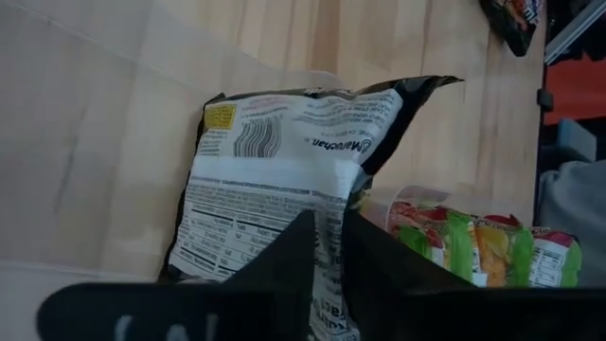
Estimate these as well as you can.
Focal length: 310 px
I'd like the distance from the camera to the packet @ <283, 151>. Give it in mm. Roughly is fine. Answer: ~124 mm
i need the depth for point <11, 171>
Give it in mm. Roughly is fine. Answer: ~143 mm
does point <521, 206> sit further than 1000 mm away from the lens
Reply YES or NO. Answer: NO
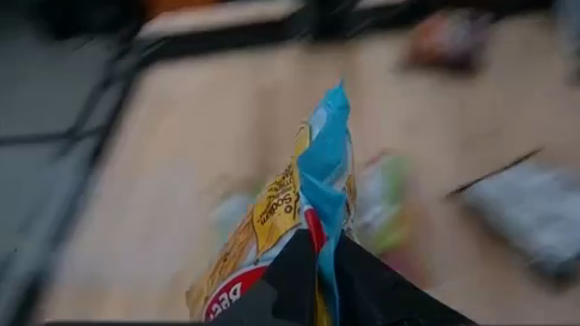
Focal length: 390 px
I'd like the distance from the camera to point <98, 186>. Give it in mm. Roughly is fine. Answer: ~577 mm
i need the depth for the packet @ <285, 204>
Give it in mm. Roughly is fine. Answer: ~113 mm
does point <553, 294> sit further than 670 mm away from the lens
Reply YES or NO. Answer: NO
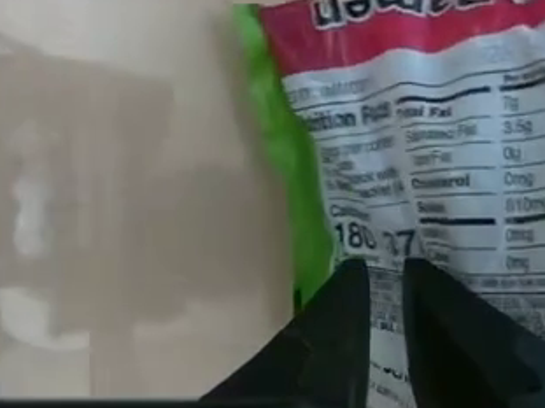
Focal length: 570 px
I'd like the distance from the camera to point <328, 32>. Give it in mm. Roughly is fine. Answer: ~111 mm
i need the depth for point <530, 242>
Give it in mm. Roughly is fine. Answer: ~92 mm
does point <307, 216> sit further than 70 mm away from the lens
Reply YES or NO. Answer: YES
